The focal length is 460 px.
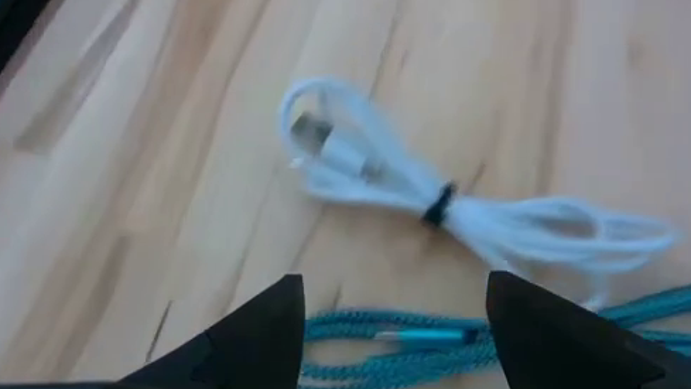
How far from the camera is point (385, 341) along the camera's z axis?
14.1 cm

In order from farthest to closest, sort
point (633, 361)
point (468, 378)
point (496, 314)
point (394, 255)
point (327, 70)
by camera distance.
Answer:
point (327, 70)
point (394, 255)
point (468, 378)
point (496, 314)
point (633, 361)

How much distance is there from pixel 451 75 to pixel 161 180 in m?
0.122

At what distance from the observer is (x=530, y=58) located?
18.4 cm

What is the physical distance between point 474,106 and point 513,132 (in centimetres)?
1.8

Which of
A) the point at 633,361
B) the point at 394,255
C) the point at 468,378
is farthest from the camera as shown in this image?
the point at 394,255

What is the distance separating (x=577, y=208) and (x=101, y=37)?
0.714 ft

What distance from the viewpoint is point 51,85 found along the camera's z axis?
209 millimetres

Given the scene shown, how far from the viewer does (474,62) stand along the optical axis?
0.610ft

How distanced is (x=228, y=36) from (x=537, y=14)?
0.135 meters

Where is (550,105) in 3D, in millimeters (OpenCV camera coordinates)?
(78, -34, 173)

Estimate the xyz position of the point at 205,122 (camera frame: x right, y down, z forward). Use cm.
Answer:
(-5.7, -2.9, 18.9)

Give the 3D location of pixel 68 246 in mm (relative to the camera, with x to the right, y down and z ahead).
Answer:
(-104, 20, 171)

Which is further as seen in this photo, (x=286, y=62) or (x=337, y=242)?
(x=286, y=62)

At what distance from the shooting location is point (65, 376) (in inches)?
5.88

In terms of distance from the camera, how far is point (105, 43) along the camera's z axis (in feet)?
0.712

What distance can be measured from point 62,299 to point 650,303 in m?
0.195

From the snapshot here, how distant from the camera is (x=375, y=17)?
0.668ft

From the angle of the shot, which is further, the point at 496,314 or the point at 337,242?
the point at 337,242

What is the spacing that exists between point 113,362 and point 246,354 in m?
0.109

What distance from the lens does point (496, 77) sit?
0.182 metres

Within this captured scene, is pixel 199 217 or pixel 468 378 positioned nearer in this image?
pixel 468 378

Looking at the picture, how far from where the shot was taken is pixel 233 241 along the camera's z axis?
0.164m
